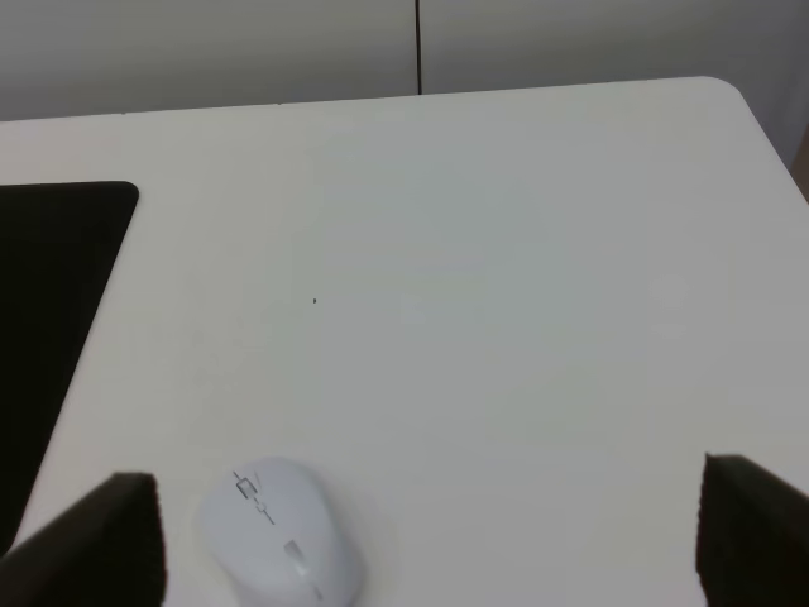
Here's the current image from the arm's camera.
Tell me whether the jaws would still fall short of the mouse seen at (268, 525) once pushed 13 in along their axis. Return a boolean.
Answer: False
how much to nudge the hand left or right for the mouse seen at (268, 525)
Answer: That's 6.4 cm to the left.
